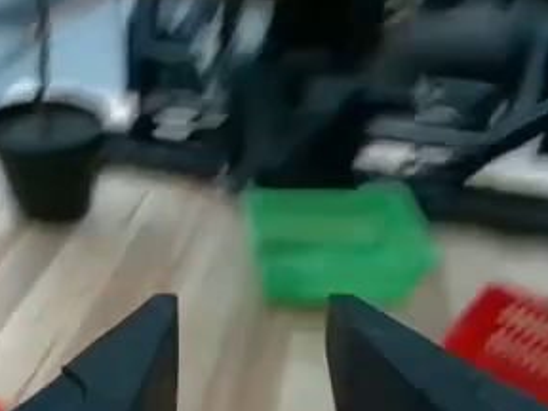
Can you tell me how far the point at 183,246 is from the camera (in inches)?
24.07

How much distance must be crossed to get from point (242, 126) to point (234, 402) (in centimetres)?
31.0

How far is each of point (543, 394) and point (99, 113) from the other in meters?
0.47

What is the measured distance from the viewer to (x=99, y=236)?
60.7 centimetres

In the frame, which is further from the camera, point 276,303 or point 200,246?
point 200,246

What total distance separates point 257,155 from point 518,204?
11.78 inches

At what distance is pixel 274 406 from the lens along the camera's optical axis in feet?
1.50

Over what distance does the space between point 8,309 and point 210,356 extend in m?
0.18

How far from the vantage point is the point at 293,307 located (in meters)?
0.55

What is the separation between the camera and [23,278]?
54.0 centimetres

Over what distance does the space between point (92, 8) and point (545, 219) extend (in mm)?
3281

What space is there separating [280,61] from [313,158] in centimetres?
11.0

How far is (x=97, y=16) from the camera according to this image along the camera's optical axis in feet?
11.09

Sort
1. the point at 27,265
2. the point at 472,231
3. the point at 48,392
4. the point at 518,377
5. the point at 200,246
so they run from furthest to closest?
the point at 472,231 → the point at 200,246 → the point at 27,265 → the point at 518,377 → the point at 48,392

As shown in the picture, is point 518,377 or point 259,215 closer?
point 518,377

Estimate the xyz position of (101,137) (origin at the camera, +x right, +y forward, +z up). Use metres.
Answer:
(-0.170, 0.591, 0.066)

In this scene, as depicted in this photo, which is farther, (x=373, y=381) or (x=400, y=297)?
(x=400, y=297)

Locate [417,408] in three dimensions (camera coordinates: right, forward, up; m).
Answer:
(0.016, 0.071, -0.023)

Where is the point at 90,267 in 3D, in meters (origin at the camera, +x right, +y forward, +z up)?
(-0.174, 0.565, -0.058)

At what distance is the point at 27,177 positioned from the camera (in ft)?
1.86

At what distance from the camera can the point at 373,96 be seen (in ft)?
2.02

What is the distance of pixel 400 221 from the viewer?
57.9cm

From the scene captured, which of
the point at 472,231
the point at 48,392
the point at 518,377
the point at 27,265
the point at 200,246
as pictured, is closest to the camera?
the point at 48,392
